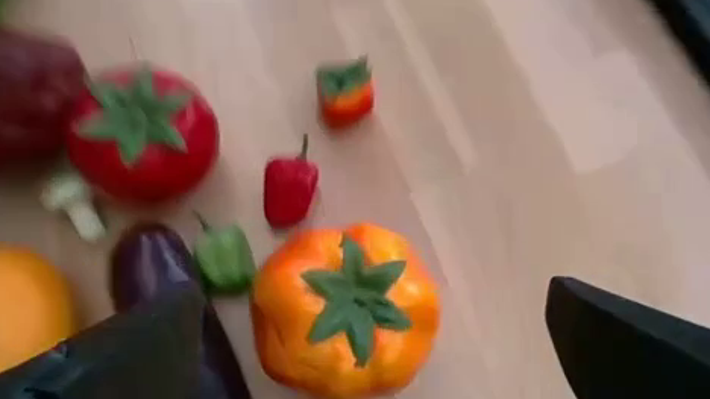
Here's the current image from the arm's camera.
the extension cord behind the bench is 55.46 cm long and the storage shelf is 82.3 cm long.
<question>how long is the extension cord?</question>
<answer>55.46 cm</answer>
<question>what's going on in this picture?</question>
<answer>a bunch of colorful fruits and vegetables, probably toy ones, are lying on a light wooden surface with black gripper fingers at the edges.</answer>
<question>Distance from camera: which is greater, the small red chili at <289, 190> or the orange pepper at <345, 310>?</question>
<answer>The small red chili</answer>
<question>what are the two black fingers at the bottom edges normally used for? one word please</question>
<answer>grasping</answer>
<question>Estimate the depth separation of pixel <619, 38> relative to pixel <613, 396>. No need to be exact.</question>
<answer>24 cm</answer>
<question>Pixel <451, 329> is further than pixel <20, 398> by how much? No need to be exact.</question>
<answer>19 cm</answer>
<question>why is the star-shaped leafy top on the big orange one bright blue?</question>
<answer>it's not blue, the leafy top is green.</answer>
